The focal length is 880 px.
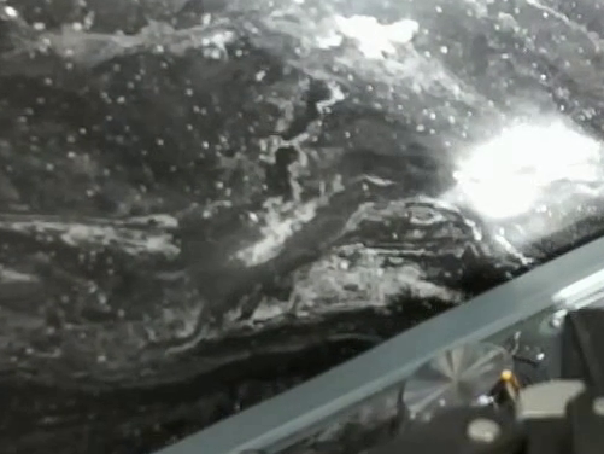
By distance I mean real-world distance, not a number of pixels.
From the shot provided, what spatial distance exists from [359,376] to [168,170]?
0.069m

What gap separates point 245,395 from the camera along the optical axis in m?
0.240

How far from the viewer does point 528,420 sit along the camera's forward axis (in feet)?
0.420

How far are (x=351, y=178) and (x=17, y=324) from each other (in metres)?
0.089

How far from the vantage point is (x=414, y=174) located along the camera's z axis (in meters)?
0.232

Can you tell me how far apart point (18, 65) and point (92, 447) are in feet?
0.317

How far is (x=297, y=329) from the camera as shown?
9.35 inches

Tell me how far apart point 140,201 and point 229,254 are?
0.99 inches

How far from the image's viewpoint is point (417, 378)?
8.23 inches

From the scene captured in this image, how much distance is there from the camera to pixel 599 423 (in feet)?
0.382

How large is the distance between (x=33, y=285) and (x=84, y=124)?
0.041 meters

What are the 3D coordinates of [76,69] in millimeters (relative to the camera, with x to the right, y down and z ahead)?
(-50, -36, 216)

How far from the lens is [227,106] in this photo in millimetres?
222

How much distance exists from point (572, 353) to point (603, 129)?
0.354 feet

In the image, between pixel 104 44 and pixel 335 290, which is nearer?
pixel 104 44

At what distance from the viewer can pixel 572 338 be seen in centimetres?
15.1

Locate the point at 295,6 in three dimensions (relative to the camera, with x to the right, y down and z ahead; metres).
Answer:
(-0.001, -0.053, 0.218)

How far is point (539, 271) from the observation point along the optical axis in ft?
0.772

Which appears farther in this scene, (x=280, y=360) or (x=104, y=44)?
(x=280, y=360)

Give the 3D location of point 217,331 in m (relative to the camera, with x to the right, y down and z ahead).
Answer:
(-0.021, 0.027, 0.235)
